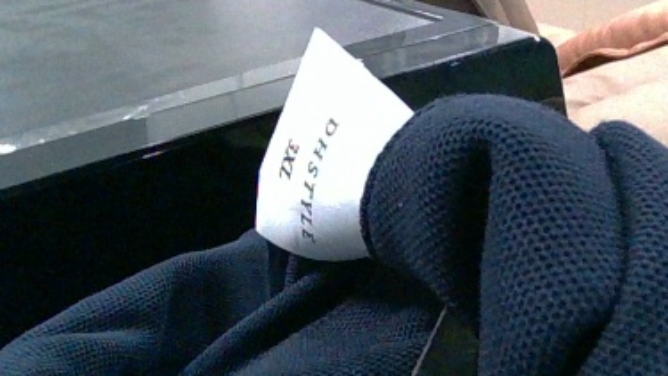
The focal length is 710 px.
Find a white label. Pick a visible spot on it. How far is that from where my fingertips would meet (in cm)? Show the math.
Where the fingertips would meet: pixel (499, 309), depth ≈ 10.2 cm
White label: pixel (339, 120), depth ≈ 11.1 cm
Forward = object depth − fingertip depth = 11.1 − 10.2 = 0.9 cm
Right of the fingertips ≈ -2.4 cm
Down from the fingertips ≈ -2.8 cm
Straight-line distance = √(forward² + right² + down²) = √(0.9² + (-2.4)² + (-2.8)²) = 3.8 cm
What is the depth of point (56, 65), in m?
0.352
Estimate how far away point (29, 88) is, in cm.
31.6
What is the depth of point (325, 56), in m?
0.118
